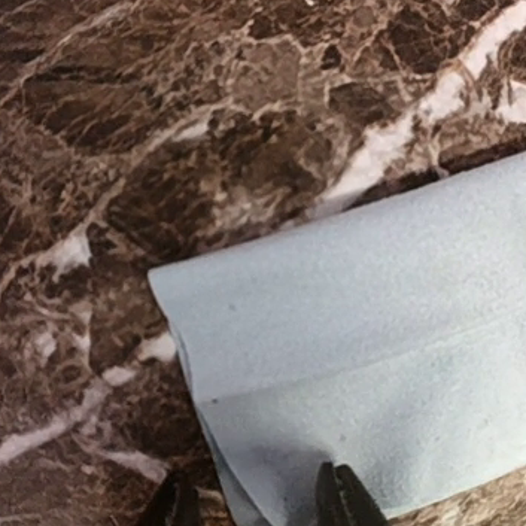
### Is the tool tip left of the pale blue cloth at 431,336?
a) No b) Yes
b) Yes

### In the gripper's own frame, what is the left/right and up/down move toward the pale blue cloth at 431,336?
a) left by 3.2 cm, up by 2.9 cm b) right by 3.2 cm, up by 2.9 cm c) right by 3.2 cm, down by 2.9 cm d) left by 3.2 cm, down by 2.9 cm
b) right by 3.2 cm, up by 2.9 cm

